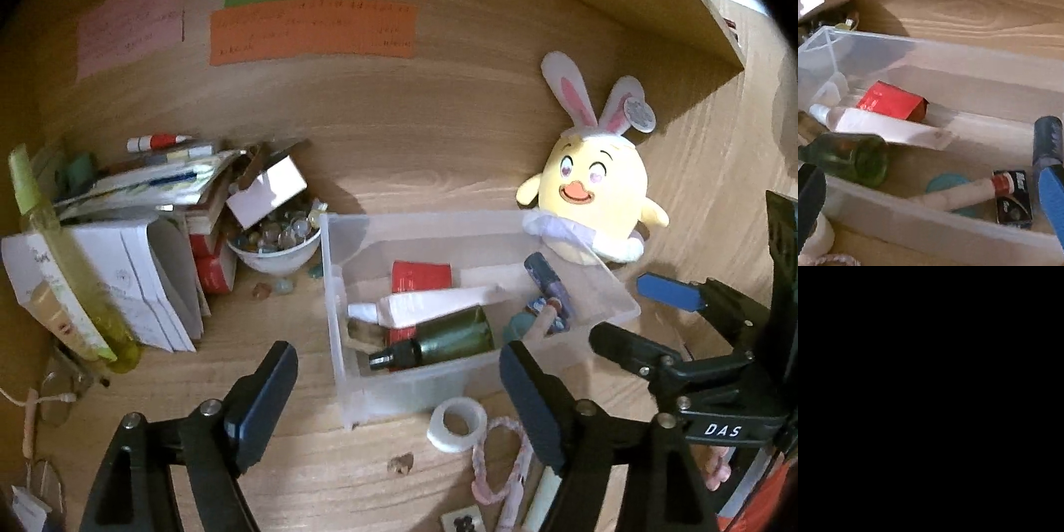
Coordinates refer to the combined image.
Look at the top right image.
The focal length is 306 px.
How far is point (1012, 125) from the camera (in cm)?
28.8
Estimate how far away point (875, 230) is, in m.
0.19
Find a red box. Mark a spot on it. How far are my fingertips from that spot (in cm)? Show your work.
Where the fingertips would meet: pixel (932, 173), depth ≈ 12.9 cm
Red box: pixel (894, 102), depth ≈ 27.7 cm
Forward = object depth - fingertip depth = 27.7 - 12.9 = 14.8 cm
Right of the fingertips ≈ -3.3 cm
Down from the fingertips ≈ -2.4 cm
Straight-line distance = sqrt(forward^2 + right^2 + down^2) = sqrt(14.8^2 + (-3.3)^2 + (-2.4)^2) = 15.4 cm
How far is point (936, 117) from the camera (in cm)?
30.1
